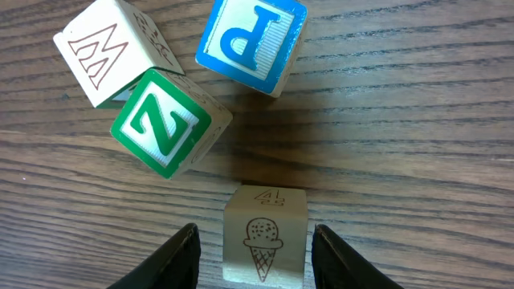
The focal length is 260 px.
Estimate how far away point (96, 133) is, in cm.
13.2
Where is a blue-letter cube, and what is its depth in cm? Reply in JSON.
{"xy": [250, 41], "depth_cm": 8.4}
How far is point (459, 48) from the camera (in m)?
0.10
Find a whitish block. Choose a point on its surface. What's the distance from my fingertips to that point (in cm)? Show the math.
Where the fingertips would meet: pixel (254, 239), depth ~ 9.5 cm
Whitish block: pixel (265, 227), depth ~ 9.2 cm
Ahead = object depth - fingertip depth = 9.2 - 9.5 = -0.3 cm
Right of the fingertips ~ 0.4 cm
Down from the fingertips ~ -0.5 cm
Total distance = sqrt(ahead**2 + right**2 + down**2) = sqrt((-0.3)**2 + 0.4**2 + (-0.5)**2) = 0.7 cm
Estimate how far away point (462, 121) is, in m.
0.10
